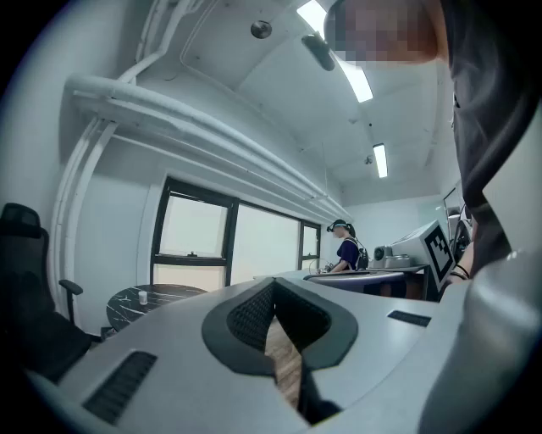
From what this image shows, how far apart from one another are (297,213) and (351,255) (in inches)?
55.03

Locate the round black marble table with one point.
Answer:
(156, 299)

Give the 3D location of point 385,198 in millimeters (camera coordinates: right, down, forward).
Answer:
(3082, -474, 2799)

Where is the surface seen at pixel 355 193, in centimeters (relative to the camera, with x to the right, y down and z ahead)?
(255.2, -69.4, 351.7)

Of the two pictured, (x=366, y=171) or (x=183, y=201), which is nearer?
(x=183, y=201)

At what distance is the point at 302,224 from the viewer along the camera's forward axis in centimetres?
280.9

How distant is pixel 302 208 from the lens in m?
2.394

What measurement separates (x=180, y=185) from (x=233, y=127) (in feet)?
3.100

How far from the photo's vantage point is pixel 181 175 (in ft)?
3.698

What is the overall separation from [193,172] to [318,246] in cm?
317.1

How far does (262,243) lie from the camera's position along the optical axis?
2036 mm

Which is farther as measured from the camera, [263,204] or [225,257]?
[263,204]

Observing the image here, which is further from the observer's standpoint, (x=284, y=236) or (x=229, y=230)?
(x=284, y=236)

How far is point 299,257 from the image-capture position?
2.645m

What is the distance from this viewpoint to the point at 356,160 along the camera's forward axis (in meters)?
2.625

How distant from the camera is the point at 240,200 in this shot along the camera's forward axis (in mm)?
1780

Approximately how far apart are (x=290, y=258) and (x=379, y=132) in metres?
3.103

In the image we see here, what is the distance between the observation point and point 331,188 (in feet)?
10.531
